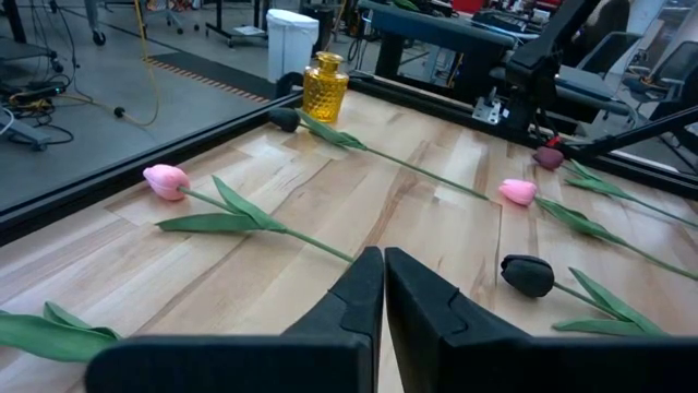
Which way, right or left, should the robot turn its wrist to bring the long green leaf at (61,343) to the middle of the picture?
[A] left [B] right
A

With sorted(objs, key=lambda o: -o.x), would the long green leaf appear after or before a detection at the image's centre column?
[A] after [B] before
A

